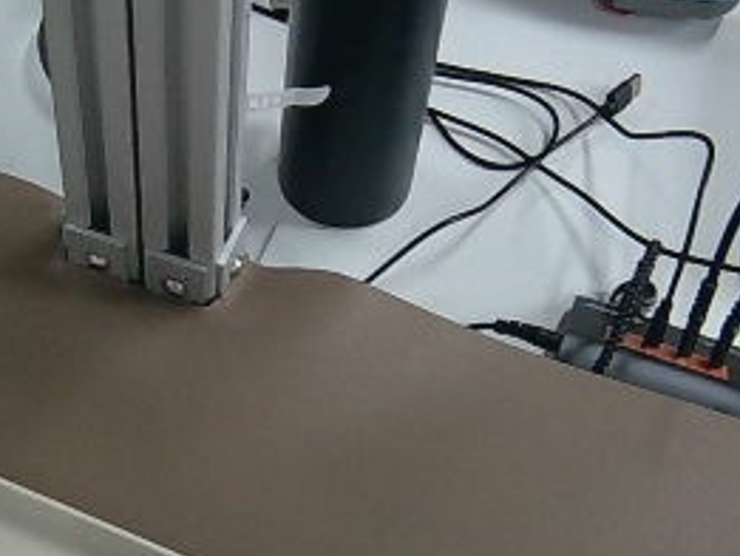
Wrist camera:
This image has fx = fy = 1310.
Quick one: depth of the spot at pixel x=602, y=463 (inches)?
19.2

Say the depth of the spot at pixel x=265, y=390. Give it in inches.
19.2

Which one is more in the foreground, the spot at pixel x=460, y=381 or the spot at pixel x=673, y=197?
spot at pixel x=460, y=381

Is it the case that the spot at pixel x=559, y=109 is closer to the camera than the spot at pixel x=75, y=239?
No.

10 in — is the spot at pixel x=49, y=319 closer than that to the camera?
No.

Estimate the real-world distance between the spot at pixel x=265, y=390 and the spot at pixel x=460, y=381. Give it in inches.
2.9

